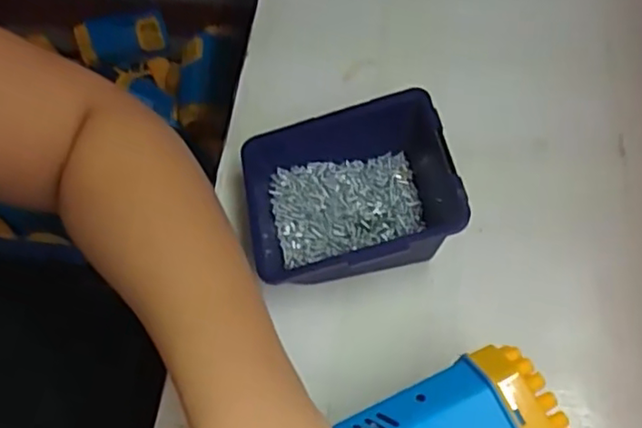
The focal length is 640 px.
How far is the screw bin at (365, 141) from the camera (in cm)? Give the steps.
Edge pixels: (250, 242), (460, 179)
True span ≈ 13.8 cm
Span in pixels = √((460 - 250)² + (242 - 179)²) = 219 px
Depth = focal length × true span / span in pixels = 640 × 13.8 / 219 = 40.3 cm
